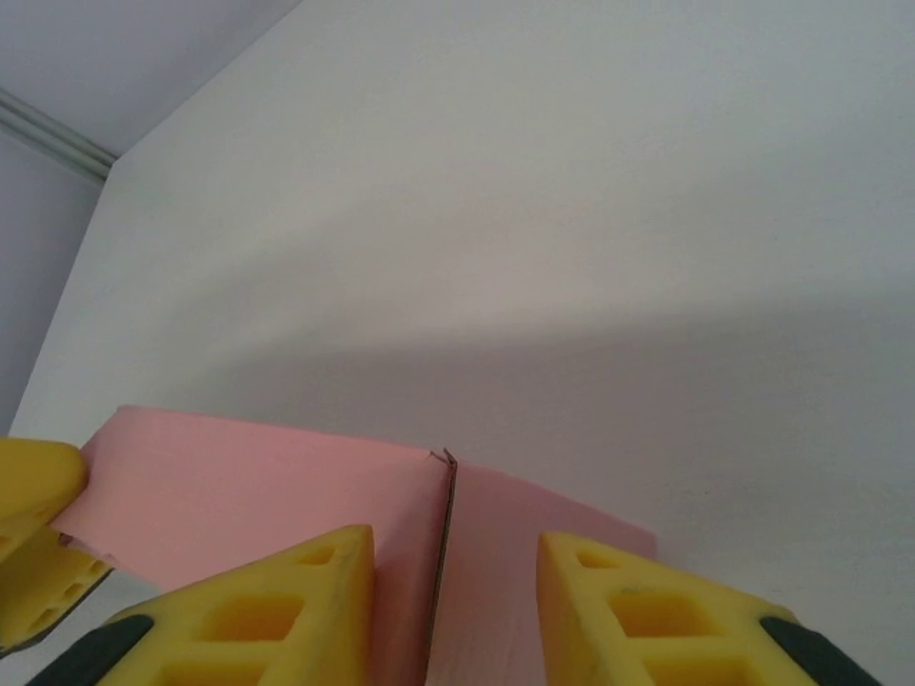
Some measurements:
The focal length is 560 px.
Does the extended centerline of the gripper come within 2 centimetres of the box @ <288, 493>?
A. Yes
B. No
B
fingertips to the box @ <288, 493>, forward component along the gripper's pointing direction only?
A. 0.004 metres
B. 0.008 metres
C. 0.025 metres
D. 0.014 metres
C
